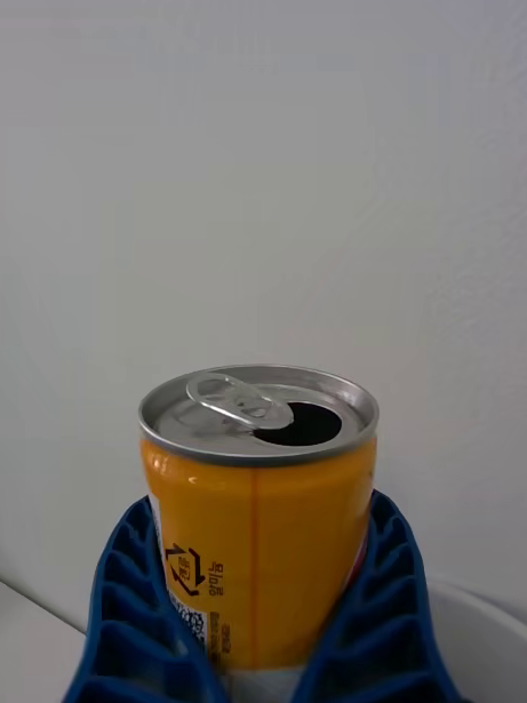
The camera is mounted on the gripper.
pixel 410,338 vs pixel 8,116, which is further away
Pixel 8,116.
Could you estimate how far pixel 280,46 is from the camera? (in cm)
About 17.9 cm.
Estimate depth: pixel 420,264. (in cm)
About 18.3 cm.
What's the distance to pixel 476,513 from the camera position? (in cm)
About 21.0 cm.
Find the distance between pixel 466,54 and the camera. (in cm)
About 15.3 cm.
